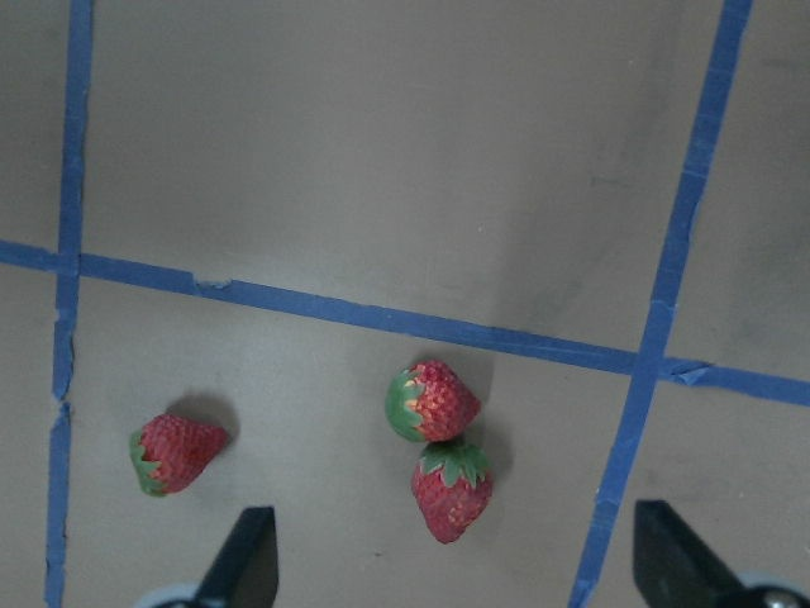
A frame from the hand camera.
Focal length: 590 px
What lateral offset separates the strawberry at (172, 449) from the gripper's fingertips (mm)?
106 millimetres left or so.
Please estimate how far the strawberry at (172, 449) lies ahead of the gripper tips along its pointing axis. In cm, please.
That'd be 7.2 centimetres.
